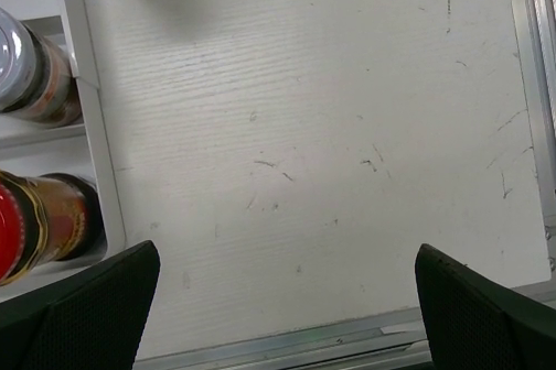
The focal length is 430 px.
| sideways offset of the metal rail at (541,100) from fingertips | 22 centimeters to the right |
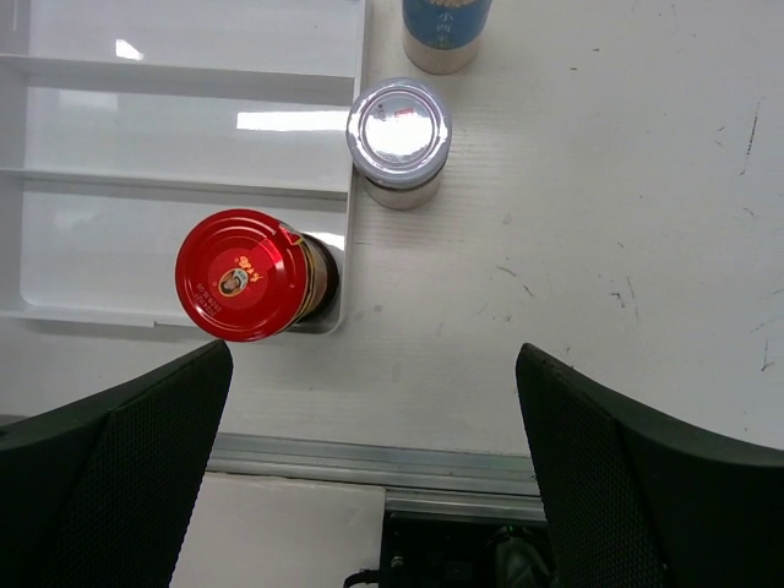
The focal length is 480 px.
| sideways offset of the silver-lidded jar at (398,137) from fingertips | 1 centimeter to the right |
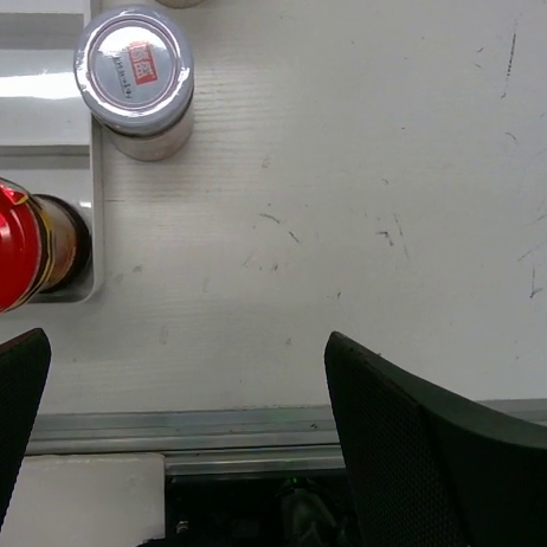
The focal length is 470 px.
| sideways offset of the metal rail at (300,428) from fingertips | 8 centimeters to the right |
